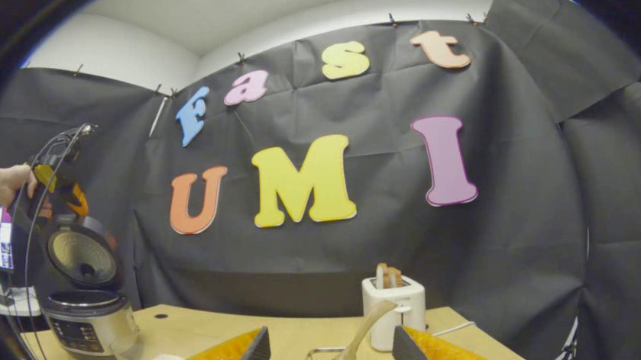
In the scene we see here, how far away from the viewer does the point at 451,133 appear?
70.5cm

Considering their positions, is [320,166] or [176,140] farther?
[176,140]

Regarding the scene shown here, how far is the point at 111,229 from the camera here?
0.945 m

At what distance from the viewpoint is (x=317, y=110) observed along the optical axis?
926mm

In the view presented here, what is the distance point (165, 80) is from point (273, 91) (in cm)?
118.4

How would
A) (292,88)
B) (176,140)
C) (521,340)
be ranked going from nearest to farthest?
1. (521,340)
2. (292,88)
3. (176,140)

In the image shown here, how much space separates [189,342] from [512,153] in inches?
45.24

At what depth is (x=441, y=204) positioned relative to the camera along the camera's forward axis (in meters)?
0.660

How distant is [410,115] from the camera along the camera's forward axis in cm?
78.2

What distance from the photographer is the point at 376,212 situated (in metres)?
0.719

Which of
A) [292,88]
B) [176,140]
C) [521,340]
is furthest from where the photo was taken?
[176,140]

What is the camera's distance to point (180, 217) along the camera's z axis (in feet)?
3.253

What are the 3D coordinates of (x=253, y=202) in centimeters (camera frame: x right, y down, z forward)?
(-24.1, 8.4, 88.2)

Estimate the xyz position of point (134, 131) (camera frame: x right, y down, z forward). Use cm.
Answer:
(-108.9, -41.8, 117.5)

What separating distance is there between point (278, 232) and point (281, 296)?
0.245 m

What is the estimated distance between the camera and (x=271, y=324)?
0.649m

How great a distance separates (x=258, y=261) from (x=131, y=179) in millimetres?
986

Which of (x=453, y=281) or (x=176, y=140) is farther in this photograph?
(x=176, y=140)

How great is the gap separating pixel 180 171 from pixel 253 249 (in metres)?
0.624

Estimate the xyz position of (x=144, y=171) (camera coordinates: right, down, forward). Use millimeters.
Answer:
(-1000, -131, 1197)

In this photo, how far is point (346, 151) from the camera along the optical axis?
822 millimetres

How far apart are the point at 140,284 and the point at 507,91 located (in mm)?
1917

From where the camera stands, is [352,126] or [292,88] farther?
[292,88]
